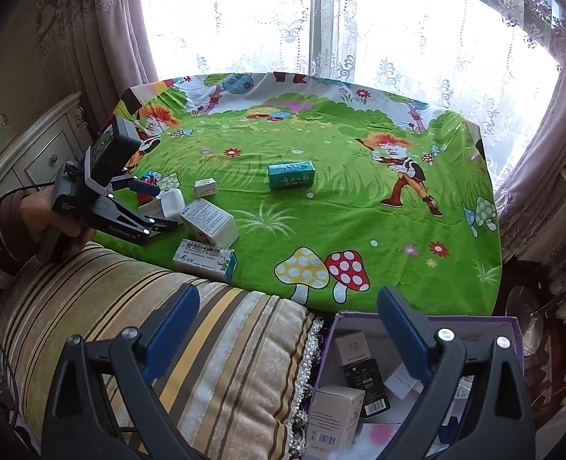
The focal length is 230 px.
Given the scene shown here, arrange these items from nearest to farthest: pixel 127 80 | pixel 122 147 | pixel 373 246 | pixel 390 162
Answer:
1. pixel 122 147
2. pixel 373 246
3. pixel 390 162
4. pixel 127 80

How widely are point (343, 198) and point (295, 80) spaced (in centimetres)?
47.1

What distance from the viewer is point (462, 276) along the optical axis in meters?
0.249

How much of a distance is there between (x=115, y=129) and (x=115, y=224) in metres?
0.099

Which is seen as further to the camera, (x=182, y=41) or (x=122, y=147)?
(x=182, y=41)

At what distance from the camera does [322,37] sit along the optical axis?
0.515 meters

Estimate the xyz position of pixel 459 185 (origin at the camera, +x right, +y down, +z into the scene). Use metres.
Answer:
(0.330, -0.079, 0.331)

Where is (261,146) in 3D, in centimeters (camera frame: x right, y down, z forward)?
(-4.4, -16.7, 43.9)

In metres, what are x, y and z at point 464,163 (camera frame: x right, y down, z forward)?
(0.350, -0.125, 0.328)

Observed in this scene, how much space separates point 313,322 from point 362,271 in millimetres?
89

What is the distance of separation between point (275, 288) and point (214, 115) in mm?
508

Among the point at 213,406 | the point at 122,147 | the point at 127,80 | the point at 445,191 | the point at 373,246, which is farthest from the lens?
the point at 127,80

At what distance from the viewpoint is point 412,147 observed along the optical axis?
0.451 metres

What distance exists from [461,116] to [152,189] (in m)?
0.640

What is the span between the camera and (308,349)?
0.202 meters

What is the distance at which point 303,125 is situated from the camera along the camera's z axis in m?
0.495

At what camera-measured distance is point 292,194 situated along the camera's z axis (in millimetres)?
350

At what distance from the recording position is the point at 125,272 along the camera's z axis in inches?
8.42

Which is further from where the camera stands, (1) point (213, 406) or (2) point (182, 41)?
(2) point (182, 41)

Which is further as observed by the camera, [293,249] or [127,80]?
[127,80]

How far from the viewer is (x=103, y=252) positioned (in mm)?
248

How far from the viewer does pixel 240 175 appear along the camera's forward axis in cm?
38.3

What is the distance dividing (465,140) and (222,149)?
50.3 centimetres
